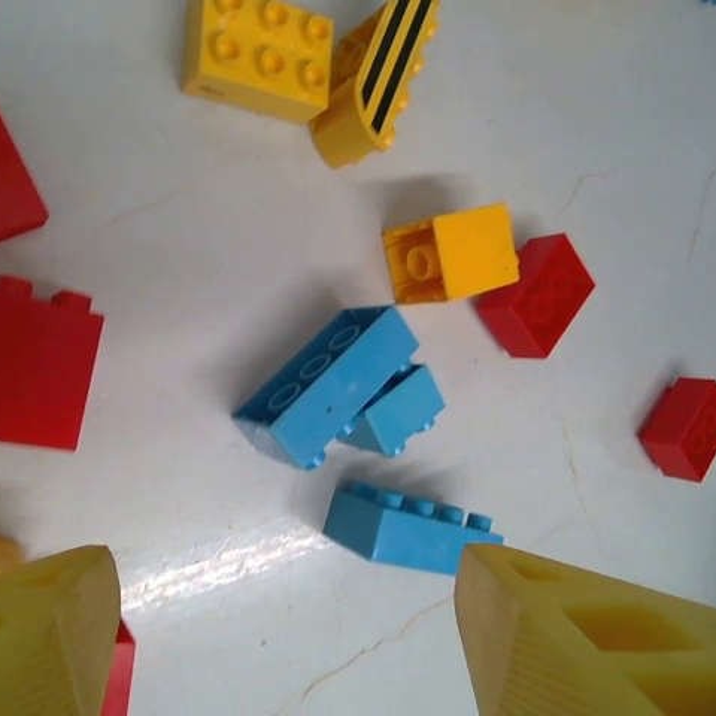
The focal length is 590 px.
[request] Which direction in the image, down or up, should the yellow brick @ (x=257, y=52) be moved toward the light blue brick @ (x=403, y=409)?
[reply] down
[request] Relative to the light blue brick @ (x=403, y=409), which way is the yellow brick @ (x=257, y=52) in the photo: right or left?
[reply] left
